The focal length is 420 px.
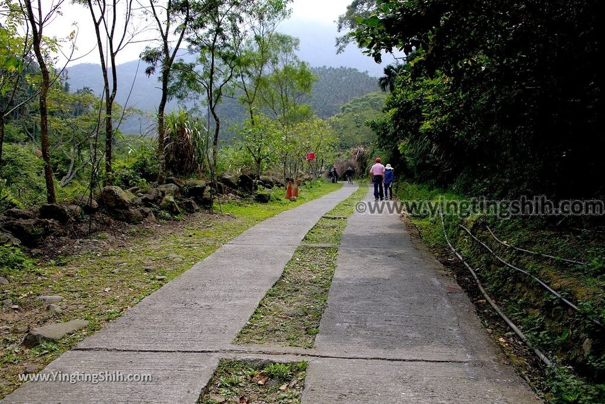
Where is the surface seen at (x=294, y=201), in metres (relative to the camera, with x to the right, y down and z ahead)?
(-0.30, -0.02, 15.97)

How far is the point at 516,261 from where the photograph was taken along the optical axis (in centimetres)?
514

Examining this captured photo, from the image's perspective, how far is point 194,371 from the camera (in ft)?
9.68

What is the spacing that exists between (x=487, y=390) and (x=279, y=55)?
28.4m

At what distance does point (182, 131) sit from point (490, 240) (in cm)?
993

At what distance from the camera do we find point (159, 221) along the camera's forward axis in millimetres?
8648

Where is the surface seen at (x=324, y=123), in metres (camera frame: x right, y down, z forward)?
(1.81, -6.38, 34.25)

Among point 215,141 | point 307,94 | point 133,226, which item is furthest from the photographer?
point 307,94

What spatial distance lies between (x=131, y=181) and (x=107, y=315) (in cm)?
756

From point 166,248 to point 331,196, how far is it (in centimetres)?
1429

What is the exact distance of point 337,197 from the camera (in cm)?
2003

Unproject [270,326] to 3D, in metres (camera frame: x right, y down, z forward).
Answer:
(-0.29, 1.14, 3.86)

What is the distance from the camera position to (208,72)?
55.7ft

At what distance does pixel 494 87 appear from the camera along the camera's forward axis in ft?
21.8

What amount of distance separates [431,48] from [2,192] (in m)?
6.79

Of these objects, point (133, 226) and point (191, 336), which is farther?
point (133, 226)

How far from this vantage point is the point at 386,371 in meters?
3.01

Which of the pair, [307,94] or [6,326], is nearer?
[6,326]

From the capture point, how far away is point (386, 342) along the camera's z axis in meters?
3.49

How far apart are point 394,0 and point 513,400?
13.5 ft

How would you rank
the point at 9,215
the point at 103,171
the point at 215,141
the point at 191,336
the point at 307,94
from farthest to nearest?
the point at 307,94, the point at 215,141, the point at 103,171, the point at 9,215, the point at 191,336

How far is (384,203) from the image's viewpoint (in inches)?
588

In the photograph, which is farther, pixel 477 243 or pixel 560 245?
pixel 477 243
